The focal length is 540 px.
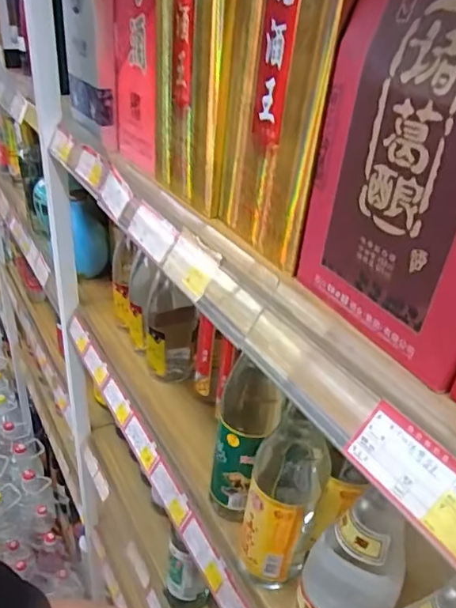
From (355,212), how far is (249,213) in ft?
0.47

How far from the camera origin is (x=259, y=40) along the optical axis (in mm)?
427

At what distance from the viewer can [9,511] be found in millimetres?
1659

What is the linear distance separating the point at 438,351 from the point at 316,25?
217 mm

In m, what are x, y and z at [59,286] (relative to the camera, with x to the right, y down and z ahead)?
(-0.330, -0.030, 1.051)

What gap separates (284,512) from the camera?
0.44 metres

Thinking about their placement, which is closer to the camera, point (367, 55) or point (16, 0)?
point (367, 55)

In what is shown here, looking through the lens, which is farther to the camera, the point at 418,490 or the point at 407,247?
the point at 407,247

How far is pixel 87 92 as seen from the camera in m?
0.68

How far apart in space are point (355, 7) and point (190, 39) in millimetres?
185

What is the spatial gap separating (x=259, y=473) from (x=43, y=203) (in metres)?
0.75

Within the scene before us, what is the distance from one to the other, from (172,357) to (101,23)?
43.5 cm

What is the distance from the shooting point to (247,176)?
469 mm

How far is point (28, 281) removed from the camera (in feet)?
4.85

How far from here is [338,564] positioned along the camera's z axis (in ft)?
1.40

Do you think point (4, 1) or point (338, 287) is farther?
point (4, 1)

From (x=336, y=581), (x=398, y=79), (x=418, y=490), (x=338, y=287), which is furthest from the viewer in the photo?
(x=336, y=581)

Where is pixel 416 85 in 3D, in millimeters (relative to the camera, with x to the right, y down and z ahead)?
(94, -107, 302)

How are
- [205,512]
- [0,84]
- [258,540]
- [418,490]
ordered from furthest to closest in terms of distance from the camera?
[0,84], [205,512], [258,540], [418,490]

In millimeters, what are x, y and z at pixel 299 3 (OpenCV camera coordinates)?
(43, -186, 381)

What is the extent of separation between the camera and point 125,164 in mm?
653

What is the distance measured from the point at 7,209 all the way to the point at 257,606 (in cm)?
128.2

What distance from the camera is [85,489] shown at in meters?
1.29
